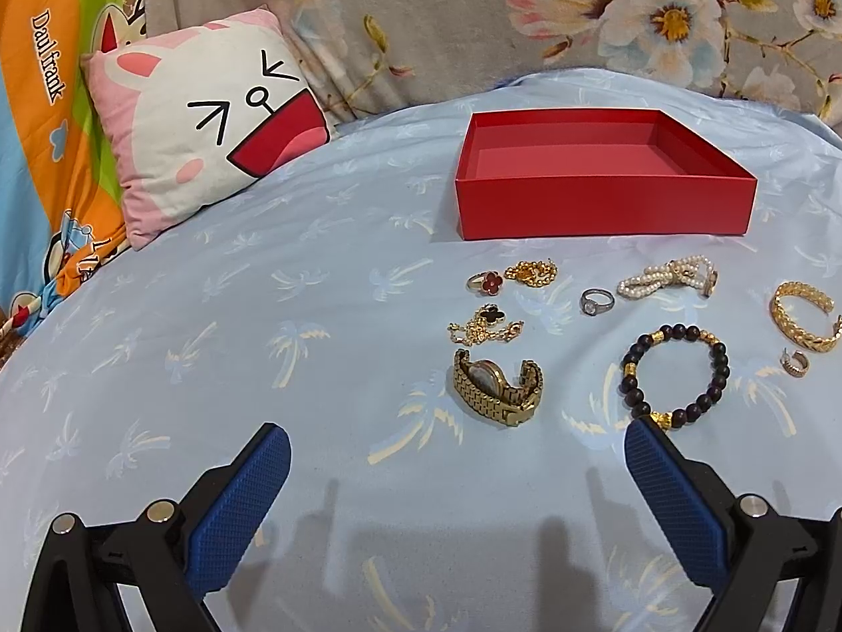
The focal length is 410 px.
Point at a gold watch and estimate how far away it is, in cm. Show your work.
Position in the image: (481, 382)
Opposite edges: (453, 382), (540, 396)
Size in the image = √((540 - 453)² + (396 - 382)²) = 88 px
Actual size ≈ 4.1 cm
Depth = focal length × actual size / size in the image = 410 × 4.1 / 88 = 19.1 cm
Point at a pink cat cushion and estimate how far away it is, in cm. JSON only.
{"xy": [204, 108], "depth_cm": 43.1}
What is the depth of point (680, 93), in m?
0.502
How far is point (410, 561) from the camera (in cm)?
12.8
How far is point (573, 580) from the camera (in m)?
0.114
